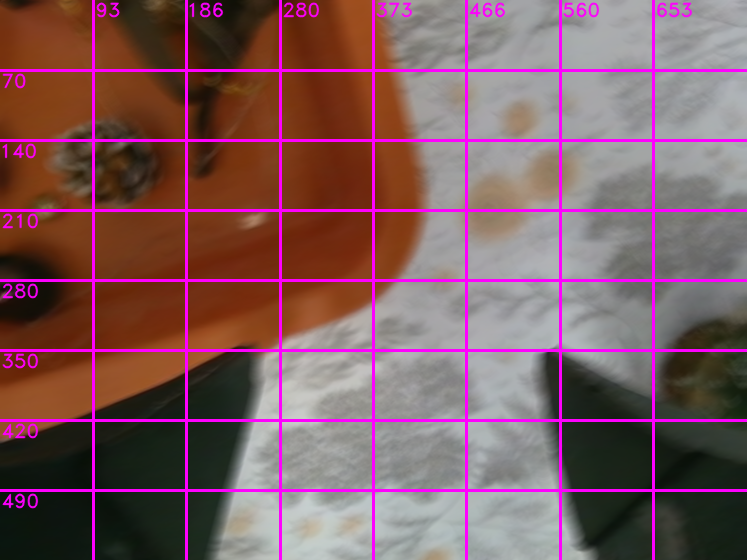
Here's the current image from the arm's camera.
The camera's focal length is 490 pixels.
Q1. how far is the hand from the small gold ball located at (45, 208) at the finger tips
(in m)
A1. 0.231 metres, roughly.

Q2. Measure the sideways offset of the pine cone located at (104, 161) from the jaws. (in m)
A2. My estimate is 0.143 metres left.

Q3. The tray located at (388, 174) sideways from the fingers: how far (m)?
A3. About 0.004 metres left, I think.

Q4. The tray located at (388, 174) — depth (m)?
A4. Its depth is about 0.185 metres.

